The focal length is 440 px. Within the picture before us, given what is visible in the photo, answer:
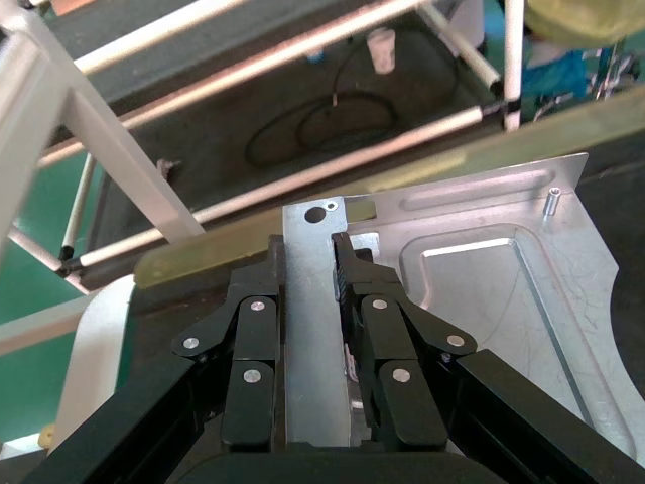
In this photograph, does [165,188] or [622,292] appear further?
[165,188]

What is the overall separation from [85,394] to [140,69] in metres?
0.580

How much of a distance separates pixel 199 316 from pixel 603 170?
1.015 ft

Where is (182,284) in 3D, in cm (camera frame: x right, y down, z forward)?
(-11.8, 3.6, 35.9)

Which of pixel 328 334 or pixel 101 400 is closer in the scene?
pixel 328 334

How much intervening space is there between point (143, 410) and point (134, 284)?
12.54 inches

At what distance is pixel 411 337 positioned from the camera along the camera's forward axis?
116 mm

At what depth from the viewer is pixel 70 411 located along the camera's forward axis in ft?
1.184

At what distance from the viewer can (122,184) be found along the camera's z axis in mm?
398

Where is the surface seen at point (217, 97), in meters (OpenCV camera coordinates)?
(-0.339, -0.463, 1.382)

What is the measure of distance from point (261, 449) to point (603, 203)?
0.994 ft

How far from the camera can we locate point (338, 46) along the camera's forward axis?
1348 mm

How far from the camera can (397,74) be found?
1.172 meters

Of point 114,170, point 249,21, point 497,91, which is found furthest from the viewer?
point 497,91

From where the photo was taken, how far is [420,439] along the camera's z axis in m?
0.079

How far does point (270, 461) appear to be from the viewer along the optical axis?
6.8cm

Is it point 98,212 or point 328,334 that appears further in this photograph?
point 98,212

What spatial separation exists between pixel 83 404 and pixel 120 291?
0.114 meters

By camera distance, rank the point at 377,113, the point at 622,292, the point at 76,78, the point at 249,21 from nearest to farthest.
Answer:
the point at 622,292 → the point at 76,78 → the point at 249,21 → the point at 377,113

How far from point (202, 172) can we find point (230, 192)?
146 mm

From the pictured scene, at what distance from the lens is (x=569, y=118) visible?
35.4cm

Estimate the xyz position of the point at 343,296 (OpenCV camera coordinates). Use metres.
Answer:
(0.006, 0.017, 0.138)

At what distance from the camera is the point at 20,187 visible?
23.2 cm
